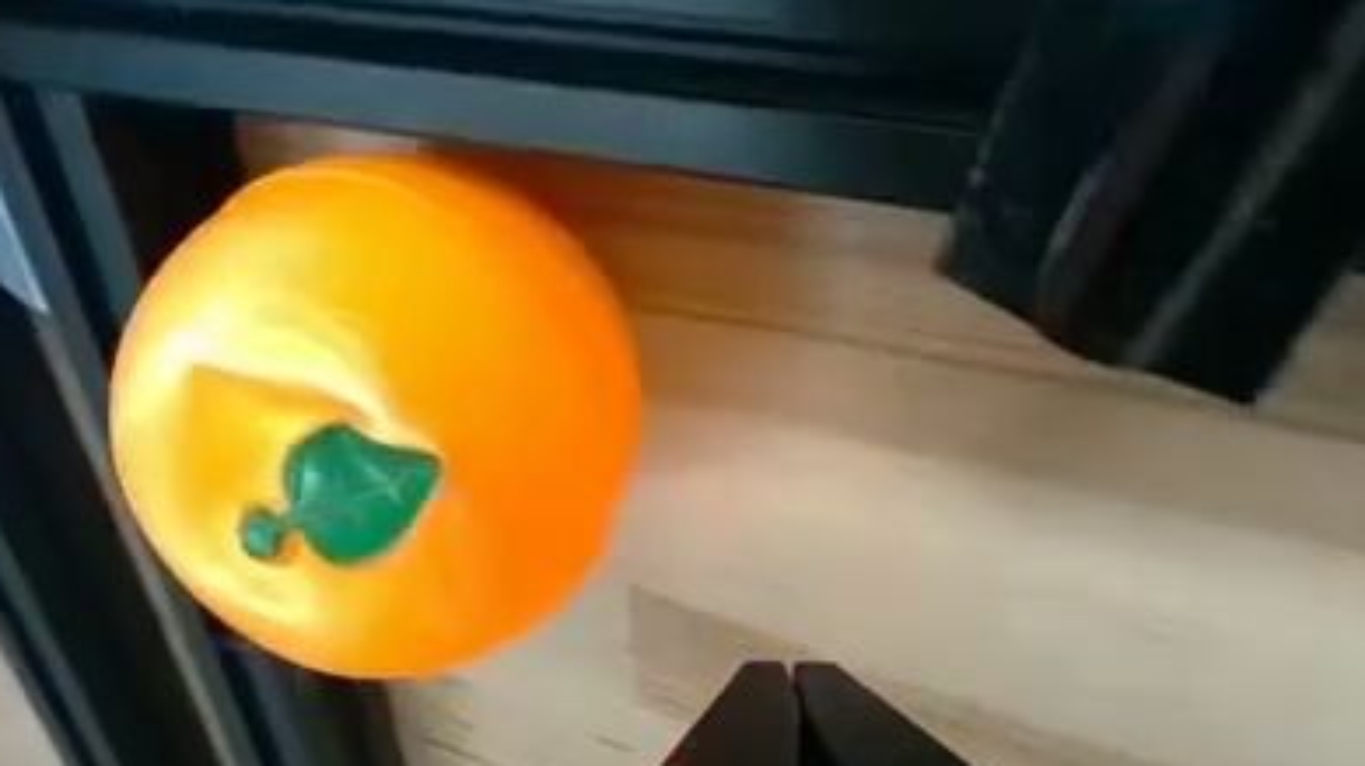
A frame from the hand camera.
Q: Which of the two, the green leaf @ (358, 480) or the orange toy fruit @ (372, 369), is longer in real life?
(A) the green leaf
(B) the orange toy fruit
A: (B) the orange toy fruit
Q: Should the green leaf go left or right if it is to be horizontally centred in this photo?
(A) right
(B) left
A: (A) right
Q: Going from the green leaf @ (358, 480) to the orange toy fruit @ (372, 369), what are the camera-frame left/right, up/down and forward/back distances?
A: right: 0.2 centimetres / up: 0.9 centimetres / back: 0.4 centimetres
